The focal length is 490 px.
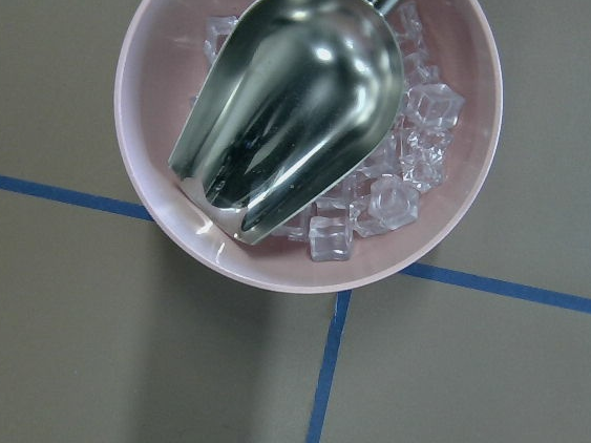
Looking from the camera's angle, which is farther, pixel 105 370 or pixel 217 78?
pixel 105 370

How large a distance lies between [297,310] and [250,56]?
17.9cm

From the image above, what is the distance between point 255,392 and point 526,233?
224 millimetres

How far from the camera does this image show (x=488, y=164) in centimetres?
24.9

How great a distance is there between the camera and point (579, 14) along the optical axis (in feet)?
1.10

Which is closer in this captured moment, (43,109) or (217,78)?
(217,78)

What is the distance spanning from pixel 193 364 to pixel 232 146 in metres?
0.17

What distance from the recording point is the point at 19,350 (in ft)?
1.19

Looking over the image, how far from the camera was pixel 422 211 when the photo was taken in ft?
0.95

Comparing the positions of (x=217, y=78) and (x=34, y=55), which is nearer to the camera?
(x=217, y=78)

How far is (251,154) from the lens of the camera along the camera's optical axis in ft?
0.92

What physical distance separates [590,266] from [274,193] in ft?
0.76

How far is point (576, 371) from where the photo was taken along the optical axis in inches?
13.31

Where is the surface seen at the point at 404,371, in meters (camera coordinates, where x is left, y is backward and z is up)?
(-0.078, -0.345, -0.107)

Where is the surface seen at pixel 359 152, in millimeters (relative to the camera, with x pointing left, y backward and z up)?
(-34, -260, 37)

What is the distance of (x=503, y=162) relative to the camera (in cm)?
34.1

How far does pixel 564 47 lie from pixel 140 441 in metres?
0.42

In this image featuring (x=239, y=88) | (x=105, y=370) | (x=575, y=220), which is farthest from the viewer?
(x=105, y=370)

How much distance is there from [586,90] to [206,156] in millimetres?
267

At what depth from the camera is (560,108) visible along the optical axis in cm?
33.8

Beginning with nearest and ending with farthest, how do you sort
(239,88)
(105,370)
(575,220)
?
(239,88) < (575,220) < (105,370)

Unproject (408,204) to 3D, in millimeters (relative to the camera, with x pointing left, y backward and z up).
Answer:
(-68, -291, 10)

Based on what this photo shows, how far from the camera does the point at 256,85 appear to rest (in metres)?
0.27
